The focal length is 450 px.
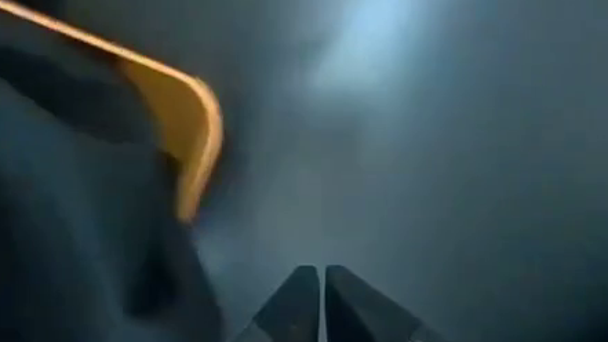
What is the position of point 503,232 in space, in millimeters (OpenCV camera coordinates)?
(108, 34, 246)

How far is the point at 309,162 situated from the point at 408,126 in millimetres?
51

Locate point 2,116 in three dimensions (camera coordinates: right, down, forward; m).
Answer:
(-0.094, -0.017, 0.134)

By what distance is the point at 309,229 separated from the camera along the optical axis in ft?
0.761

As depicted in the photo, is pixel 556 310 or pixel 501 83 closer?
pixel 501 83

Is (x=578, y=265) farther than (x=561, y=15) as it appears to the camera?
Yes

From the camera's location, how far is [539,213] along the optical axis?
0.245 m

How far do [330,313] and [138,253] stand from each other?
3.15 inches

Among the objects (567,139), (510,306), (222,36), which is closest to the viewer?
(222,36)

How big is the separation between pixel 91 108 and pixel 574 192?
23.8 centimetres

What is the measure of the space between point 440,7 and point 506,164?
0.086 meters

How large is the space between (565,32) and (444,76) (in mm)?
58

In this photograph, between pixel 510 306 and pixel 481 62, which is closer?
pixel 481 62

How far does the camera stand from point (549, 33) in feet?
0.704

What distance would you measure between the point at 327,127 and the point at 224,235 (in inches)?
3.03

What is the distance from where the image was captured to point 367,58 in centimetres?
21.0

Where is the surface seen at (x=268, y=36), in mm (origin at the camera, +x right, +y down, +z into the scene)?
(-16, -59, 202)

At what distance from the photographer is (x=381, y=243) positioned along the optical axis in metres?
0.241

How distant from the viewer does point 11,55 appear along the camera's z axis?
5.47 inches

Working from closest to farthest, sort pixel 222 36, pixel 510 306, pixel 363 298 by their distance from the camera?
pixel 363 298 → pixel 222 36 → pixel 510 306

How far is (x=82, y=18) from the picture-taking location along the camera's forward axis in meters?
0.192

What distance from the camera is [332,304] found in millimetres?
89

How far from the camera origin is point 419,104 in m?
0.219
